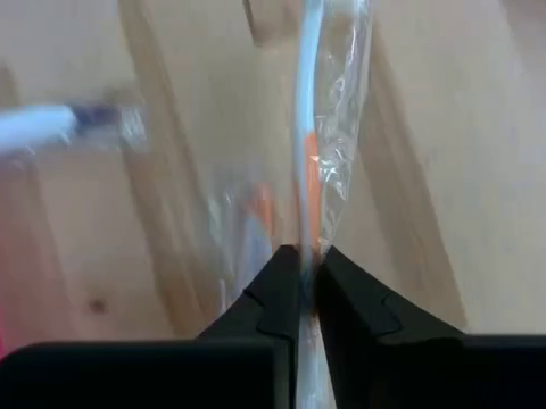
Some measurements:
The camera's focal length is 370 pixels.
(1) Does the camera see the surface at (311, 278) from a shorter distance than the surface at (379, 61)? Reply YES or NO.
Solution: YES
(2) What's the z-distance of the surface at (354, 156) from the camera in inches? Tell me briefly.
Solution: I'd estimate 5.0 inches.
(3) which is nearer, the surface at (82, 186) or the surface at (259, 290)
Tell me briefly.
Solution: The surface at (259, 290), I think.
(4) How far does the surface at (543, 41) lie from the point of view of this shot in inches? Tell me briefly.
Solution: Its depth is about 4.9 inches.
